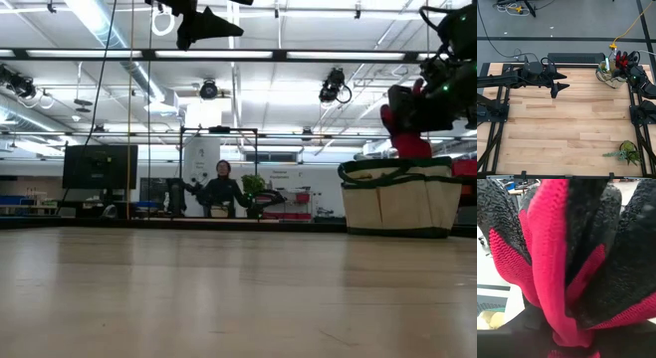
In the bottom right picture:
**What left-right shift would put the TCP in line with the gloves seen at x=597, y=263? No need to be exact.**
Right by 6 millimeters

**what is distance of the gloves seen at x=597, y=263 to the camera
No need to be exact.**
64 millimeters

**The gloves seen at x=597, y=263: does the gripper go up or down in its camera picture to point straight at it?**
Up

